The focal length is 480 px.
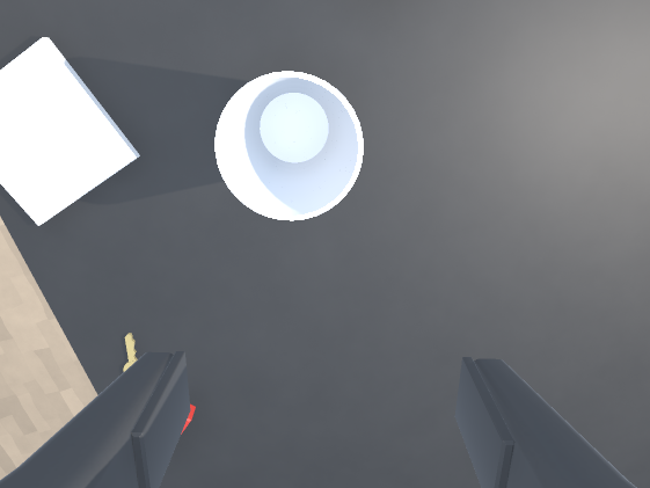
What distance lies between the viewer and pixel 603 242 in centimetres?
40.2

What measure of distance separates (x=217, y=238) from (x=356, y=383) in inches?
7.31

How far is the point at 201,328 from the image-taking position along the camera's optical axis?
1.369ft

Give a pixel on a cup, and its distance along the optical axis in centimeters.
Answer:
[289, 145], 36.1 centimeters

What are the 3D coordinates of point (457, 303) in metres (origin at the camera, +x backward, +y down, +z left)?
(-0.417, 0.052, -0.115)

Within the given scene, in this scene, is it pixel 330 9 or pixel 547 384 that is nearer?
pixel 330 9

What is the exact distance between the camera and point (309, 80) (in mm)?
251

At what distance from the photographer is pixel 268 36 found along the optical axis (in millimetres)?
337

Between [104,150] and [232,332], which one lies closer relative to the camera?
[104,150]

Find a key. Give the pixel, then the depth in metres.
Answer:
(130,350), 0.419 metres

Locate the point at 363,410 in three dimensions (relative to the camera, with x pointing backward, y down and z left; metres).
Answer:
(-0.454, 0.159, -0.036)

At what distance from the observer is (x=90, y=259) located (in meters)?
0.391

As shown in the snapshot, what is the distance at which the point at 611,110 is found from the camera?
36.4cm

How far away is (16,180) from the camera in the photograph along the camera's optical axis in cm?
35.9

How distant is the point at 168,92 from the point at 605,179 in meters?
0.346

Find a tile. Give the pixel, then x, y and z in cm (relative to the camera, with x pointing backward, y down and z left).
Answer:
[41, 132], at (-34.7, -8.2, 20.9)

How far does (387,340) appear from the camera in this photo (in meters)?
0.428

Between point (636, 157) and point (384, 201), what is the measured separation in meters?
0.201

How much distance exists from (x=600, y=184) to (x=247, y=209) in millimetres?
285
